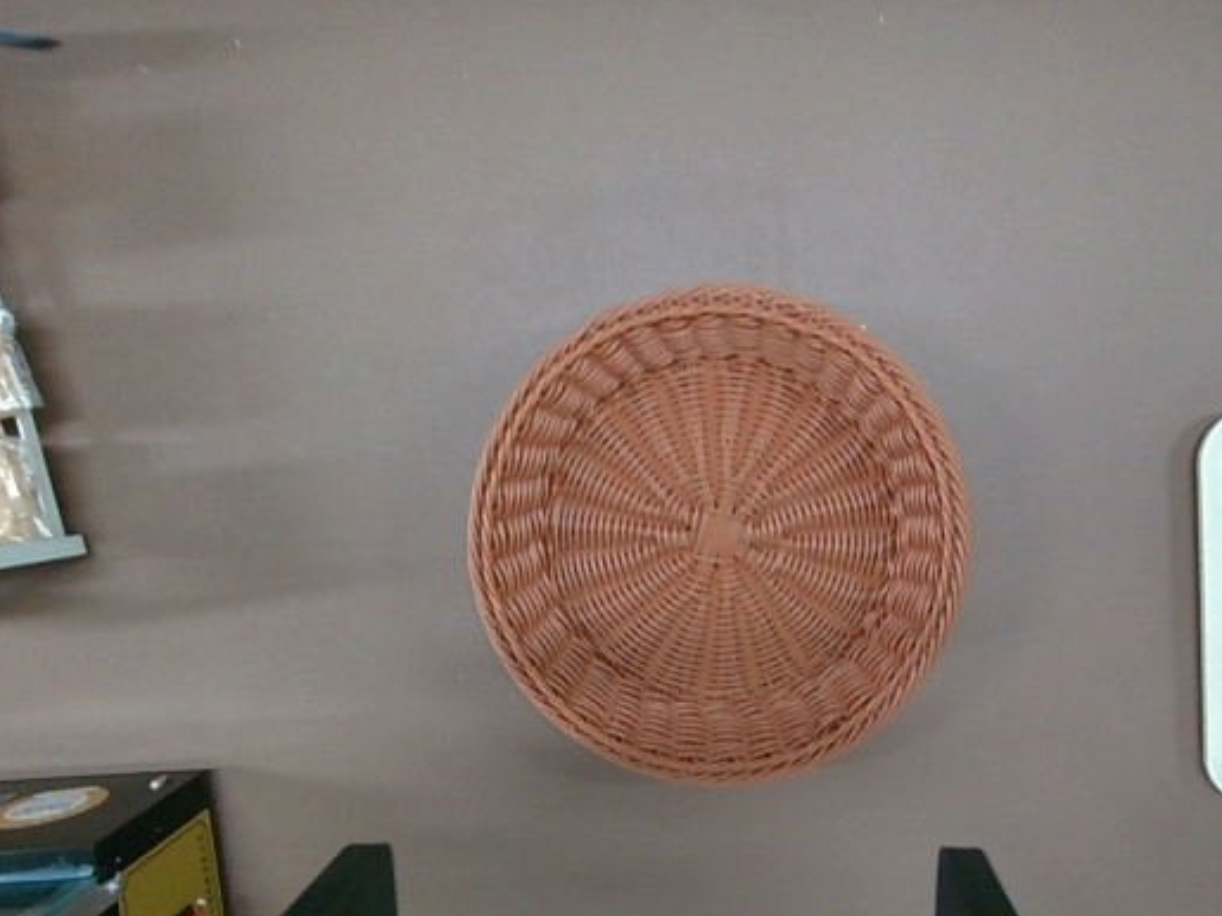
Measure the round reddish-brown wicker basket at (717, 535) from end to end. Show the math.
Actual span ≈ 29.1 cm
Opposite edges: (543, 710), (894, 359)
Span in pixels = √((894 - 543)² + (710 - 359)²) = 496 px
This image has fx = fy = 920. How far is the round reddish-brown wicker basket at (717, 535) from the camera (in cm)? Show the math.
Depth = focal length × actual span / span in pixels = 920 × 29.1 / 496 = 54.0 cm
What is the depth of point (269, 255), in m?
0.56
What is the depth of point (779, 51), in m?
0.56
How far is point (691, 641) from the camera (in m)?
0.59
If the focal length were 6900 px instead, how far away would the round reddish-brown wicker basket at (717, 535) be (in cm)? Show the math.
Depth = focal length × actual span / span in pixels = 6900 × 29.1 / 496 = 404.8 cm
